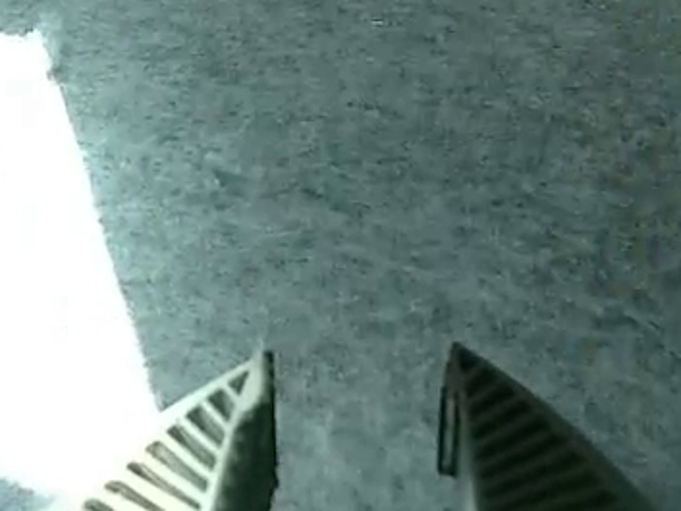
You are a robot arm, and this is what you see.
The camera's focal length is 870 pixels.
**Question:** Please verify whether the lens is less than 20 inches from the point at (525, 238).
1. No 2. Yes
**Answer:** 2

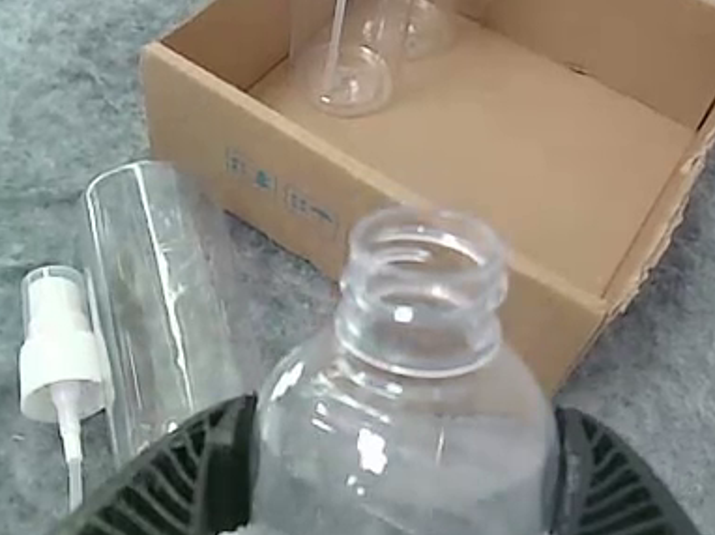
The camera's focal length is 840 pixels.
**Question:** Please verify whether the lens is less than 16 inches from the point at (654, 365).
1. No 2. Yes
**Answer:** 2

